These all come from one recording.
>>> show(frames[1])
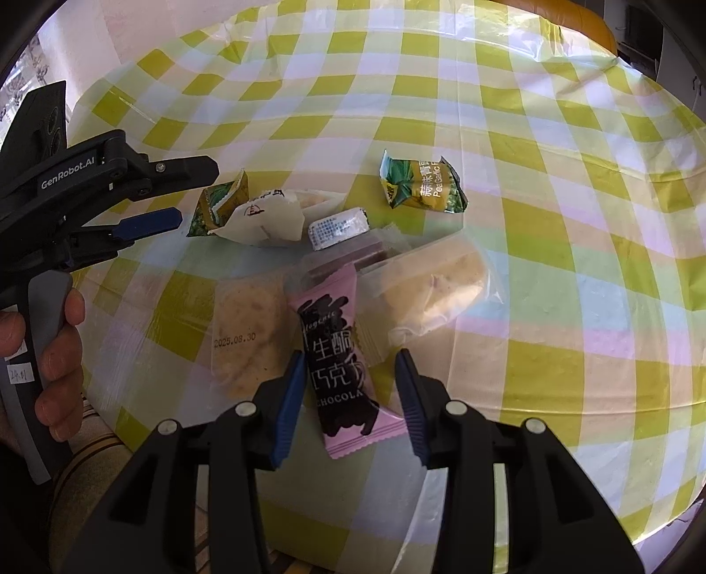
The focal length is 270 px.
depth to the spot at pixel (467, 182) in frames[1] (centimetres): 19
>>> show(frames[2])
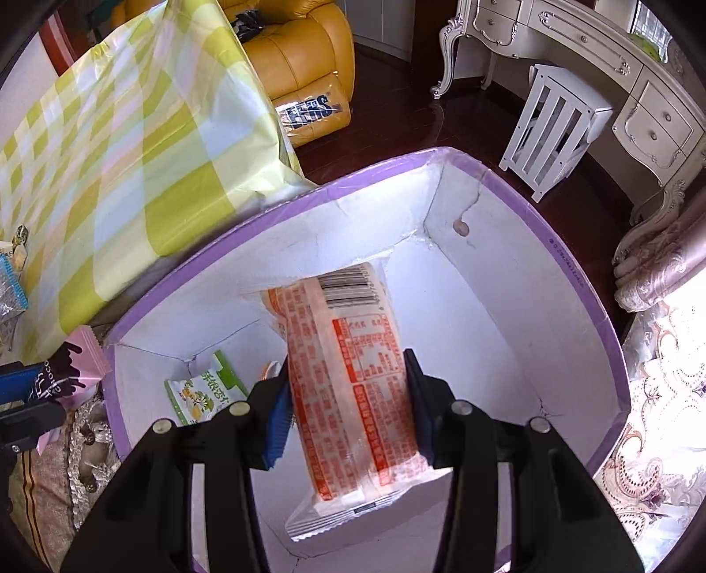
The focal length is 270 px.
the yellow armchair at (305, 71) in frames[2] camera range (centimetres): 68
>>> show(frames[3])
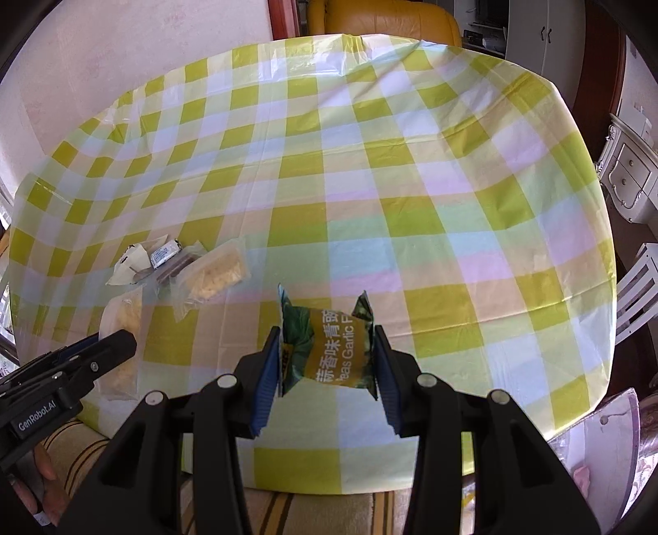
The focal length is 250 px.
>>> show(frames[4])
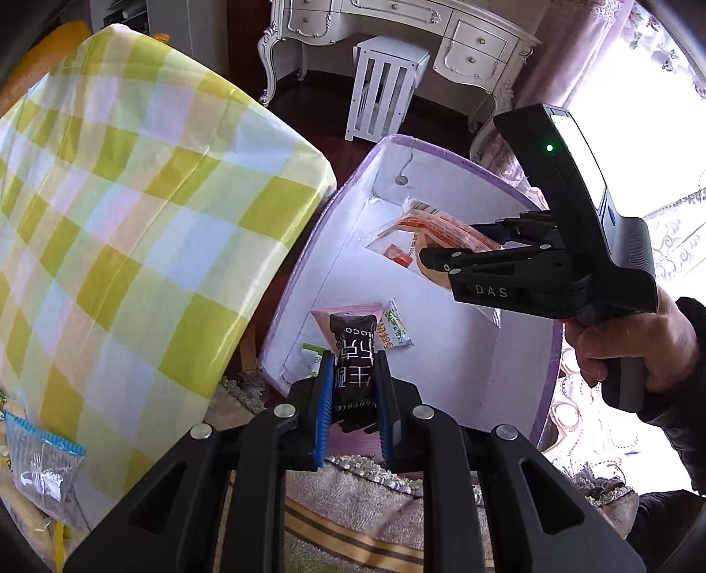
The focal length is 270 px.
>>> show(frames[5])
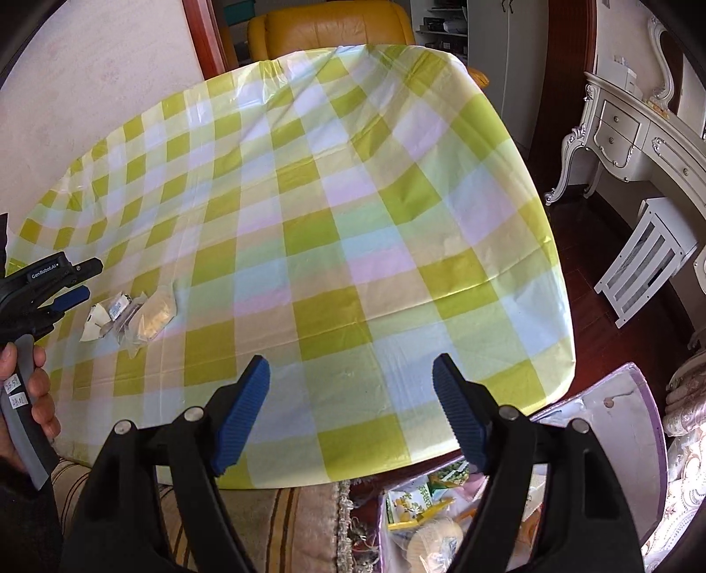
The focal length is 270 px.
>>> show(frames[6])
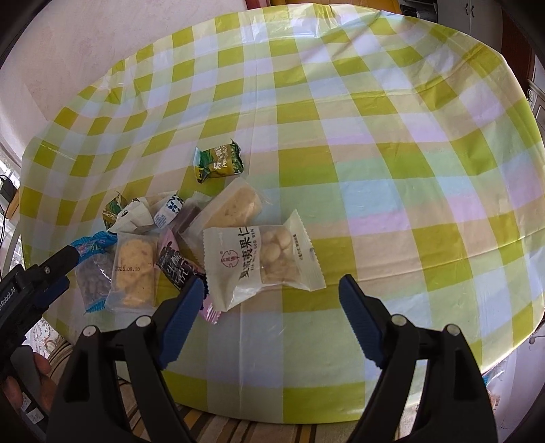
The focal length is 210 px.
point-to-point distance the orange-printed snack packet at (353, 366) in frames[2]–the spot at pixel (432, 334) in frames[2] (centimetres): 16
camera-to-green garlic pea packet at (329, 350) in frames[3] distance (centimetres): 11
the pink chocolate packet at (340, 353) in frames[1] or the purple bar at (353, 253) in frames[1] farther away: purple bar
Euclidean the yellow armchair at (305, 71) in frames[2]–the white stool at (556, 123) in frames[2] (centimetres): 85
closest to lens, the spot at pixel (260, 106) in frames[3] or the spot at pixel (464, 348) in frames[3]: spot at pixel (464, 348) in frames[3]
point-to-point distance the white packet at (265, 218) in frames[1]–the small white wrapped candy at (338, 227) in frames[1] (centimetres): 4
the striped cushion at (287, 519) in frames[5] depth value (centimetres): 13
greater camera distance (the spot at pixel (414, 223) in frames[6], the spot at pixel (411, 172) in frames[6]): spot at pixel (411, 172) in frames[6]
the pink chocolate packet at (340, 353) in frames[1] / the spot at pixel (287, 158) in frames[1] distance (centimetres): 20
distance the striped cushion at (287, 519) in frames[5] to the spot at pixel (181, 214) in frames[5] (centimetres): 42
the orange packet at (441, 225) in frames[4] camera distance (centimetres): 21
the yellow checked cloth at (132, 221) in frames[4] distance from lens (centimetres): 17
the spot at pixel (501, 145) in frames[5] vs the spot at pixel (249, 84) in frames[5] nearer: spot at pixel (501, 145) in frames[5]
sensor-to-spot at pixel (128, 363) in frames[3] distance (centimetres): 11
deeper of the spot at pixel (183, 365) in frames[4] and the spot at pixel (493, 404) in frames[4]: spot at pixel (493, 404) in frames[4]
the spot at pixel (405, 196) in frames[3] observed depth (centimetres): 26
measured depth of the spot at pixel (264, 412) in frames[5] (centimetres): 18
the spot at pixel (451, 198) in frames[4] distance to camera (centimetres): 35
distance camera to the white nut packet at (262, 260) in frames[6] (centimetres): 14
